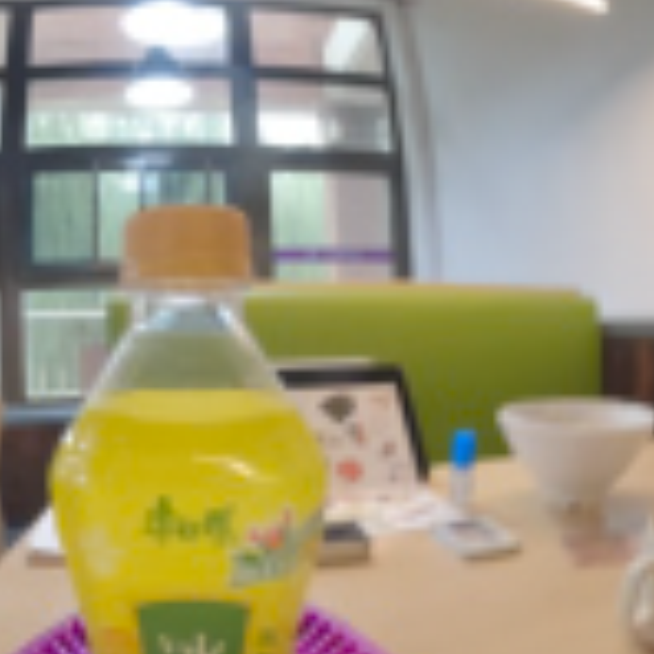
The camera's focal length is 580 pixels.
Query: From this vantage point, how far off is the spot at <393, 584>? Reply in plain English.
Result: It's about 0.45 m away.
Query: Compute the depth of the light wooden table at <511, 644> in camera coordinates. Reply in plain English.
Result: Roughly 0.34 m from the viewpoint.
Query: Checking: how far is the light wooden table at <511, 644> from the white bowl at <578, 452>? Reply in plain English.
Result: Looks like 0.29 m.
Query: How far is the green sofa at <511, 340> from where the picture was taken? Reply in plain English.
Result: 1.50 m, roughly.
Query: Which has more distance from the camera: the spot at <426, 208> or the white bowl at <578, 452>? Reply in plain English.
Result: The more distant is the spot at <426, 208>.
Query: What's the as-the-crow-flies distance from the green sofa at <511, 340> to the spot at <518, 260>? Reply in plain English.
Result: Approximately 1.08 m.
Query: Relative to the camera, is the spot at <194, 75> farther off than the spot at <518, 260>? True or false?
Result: true
